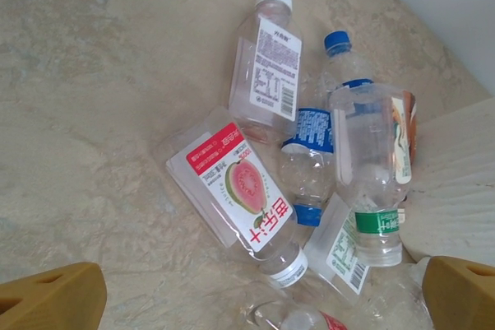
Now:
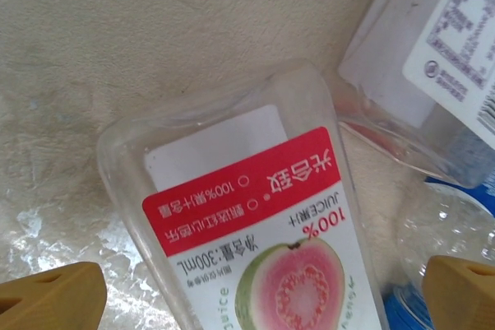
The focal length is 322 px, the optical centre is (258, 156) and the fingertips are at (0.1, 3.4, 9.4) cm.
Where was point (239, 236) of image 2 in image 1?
[219, 162]
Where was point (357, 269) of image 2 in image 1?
[262, 169]
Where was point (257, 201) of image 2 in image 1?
[221, 149]
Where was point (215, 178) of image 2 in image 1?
[206, 143]
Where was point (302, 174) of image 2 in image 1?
[231, 138]
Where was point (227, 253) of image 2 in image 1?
[217, 169]
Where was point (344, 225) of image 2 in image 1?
[251, 154]
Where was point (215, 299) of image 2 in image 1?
[219, 188]
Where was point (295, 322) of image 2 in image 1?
[249, 192]
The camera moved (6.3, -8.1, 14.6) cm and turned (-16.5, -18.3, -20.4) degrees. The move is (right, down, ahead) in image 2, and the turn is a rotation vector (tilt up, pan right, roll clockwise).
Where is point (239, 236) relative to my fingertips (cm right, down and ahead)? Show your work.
Same point in image 1: (219, 162)
Lens distortion: small
With the camera's turn undone = (219, 162) rotated by (16.5, 18.3, 20.4) degrees = (340, 72)
Shift in y = 72 - 236 = -164 px
Pixels from centre = 72 - 156 = -84 px
Depth = (focal length * move down - pixels from centre * move ahead) / shift = (322 * (-8.1) - (-84) * 14.6) / (-164) = (-2608.2 - (-1226.4)) / (-164) = -1381.8 / (-164) = 8.4 cm
Right of the camera = (x - centre x) * depth / focal length = (239 - 258) * 8.4 / 322 = -0.5 cm
Down from the camera = (y - centre y) * depth / focal length = (236 - 156) * 8.4 / 322 = 2.1 cm
Offset = (right, down, depth) - fingertips = (-0.5, 2.1, 8.4) - (0.1, 3.4, 9.4) = (-0.6, -1.3, -1.0) cm
Between the fingers? maybe
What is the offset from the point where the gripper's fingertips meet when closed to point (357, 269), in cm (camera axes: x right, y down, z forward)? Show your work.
Same point in image 1: (262, 169)
Lens distortion: small
With the camera's turn undone = (262, 169) rotated by (16.5, 18.3, 20.4) degrees = (381, 94)
Shift in y = 94 - 269 = -175 px
Pixels from centre = 94 - 156 = -62 px
Depth = (focal length * move down - pixels from centre * move ahead) / shift = (322 * (-8.1) - (-62) * 14.6) / (-175) = (-2608.2 - (-905.2)) / (-175) = -1703 / (-175) = 9.7 cm
Right of the camera = (x - centre x) * depth / focal length = (357 - 258) * 9.7 / 322 = 3.0 cm
Down from the camera = (y - centre y) * depth / focal length = (269 - 156) * 9.7 / 322 = 3.4 cm
Offset = (right, down, depth) - fingertips = (3.0, 3.4, 9.7) - (0.1, 3.4, 9.4) = (2.9, 0.0, 0.3) cm
Between the fingers? maybe
